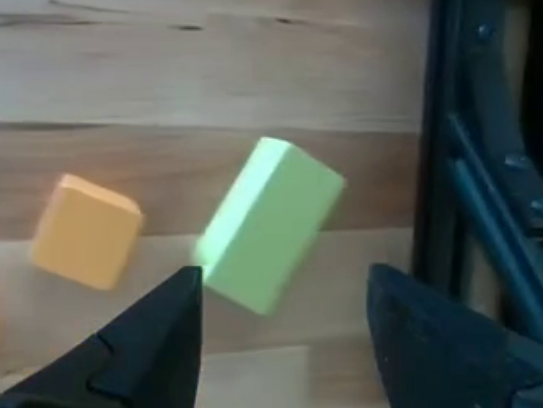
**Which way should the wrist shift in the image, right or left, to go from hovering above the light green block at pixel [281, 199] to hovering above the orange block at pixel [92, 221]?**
left

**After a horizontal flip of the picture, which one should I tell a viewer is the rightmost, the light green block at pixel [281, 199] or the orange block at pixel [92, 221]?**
the orange block

